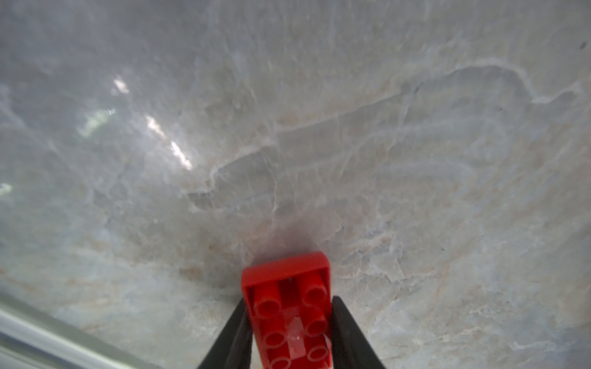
[request] Which of the two, the point at (x=126, y=326) or the point at (x=267, y=92), is further from the camera?
[reply] the point at (x=126, y=326)
[request] Which of the two, the red lego located at (x=287, y=306) or the point at (x=433, y=273), is further from the camera?
[reply] the point at (x=433, y=273)
[request] Which of the two, the point at (x=308, y=130) or the point at (x=459, y=279), is further from the camera?
[reply] the point at (x=459, y=279)
[request] Given 5 cm, is the point at (x=313, y=62) nearer the camera than that? Return a boolean.
[reply] false
